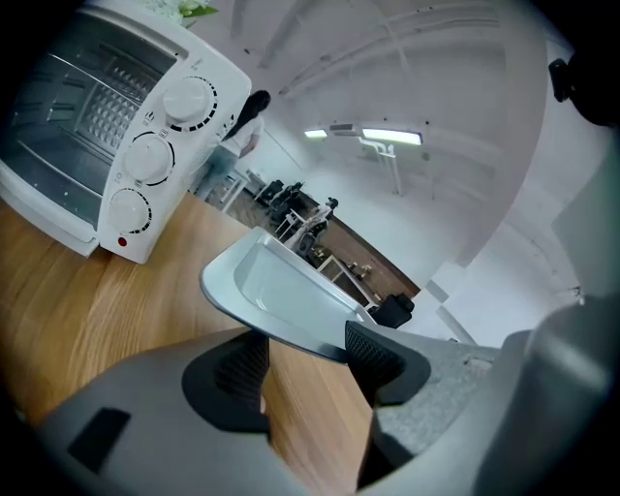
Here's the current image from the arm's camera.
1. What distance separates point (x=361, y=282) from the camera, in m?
2.52 m
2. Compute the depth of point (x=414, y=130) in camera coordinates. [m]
1.75 m
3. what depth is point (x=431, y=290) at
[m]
1.98 m
